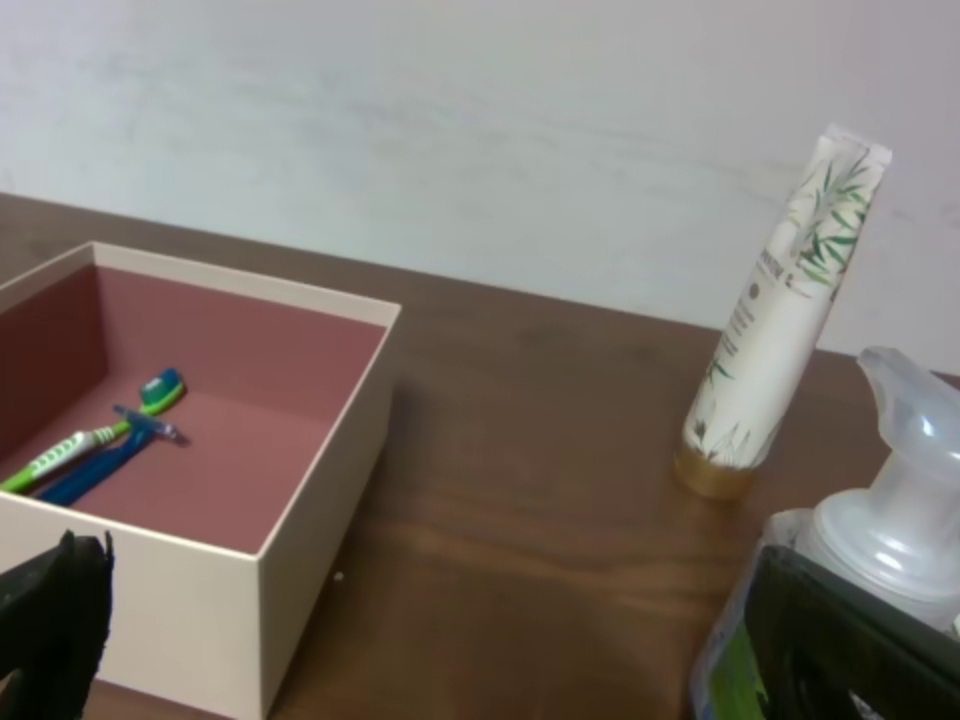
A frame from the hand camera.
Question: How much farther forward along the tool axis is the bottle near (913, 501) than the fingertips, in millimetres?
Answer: About 74 millimetres

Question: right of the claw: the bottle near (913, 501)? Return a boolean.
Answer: True

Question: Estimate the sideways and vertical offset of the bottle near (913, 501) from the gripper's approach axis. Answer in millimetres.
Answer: Right: 134 millimetres / down: 38 millimetres

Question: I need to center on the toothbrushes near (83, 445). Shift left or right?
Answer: Left

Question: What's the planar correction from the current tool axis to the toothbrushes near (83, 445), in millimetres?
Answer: Left: 180 millimetres / down: 110 millimetres

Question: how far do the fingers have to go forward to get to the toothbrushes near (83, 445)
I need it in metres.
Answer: About 0.214 metres

